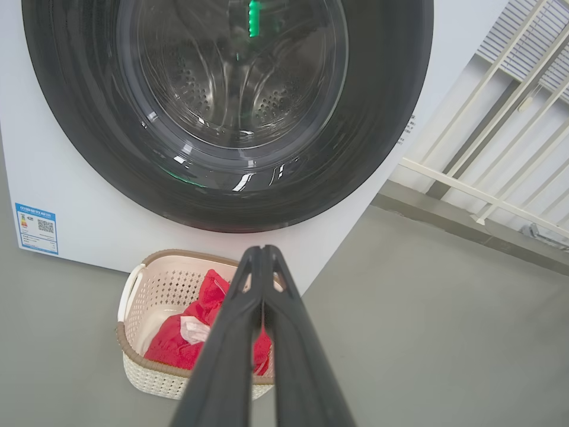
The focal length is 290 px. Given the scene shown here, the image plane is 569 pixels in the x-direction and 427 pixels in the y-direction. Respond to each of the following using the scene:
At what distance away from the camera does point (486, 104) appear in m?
1.395

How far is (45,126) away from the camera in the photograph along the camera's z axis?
0.371m

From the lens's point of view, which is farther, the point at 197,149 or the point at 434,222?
the point at 434,222

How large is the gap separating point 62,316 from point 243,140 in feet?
1.421

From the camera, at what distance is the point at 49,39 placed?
0.942 ft

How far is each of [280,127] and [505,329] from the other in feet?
3.577

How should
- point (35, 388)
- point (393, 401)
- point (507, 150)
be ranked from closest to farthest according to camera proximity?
point (35, 388) < point (393, 401) < point (507, 150)

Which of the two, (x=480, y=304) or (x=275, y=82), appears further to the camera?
(x=480, y=304)

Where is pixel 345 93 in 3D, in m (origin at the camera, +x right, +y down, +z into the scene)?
(0.080, -0.158, 0.383)

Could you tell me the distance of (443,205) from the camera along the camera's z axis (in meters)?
1.627

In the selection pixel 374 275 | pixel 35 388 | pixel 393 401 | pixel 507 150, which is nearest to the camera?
pixel 35 388

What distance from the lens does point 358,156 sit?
0.414 meters

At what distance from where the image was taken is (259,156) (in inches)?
18.18

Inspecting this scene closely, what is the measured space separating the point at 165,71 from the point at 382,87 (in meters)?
0.300

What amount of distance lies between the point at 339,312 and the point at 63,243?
0.633 meters

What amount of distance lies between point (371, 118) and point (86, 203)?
18.20 inches

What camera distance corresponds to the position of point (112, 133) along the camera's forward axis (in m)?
0.367

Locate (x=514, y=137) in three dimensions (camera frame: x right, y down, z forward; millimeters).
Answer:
(1138, -376, 1477)

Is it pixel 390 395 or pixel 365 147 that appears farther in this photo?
pixel 390 395

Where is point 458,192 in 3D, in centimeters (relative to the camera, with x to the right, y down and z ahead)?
(97.4, -11.8, 168.4)

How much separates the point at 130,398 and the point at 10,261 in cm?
34.4

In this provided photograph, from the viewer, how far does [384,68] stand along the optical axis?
35.6 cm

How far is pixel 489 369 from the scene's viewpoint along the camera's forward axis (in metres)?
0.824
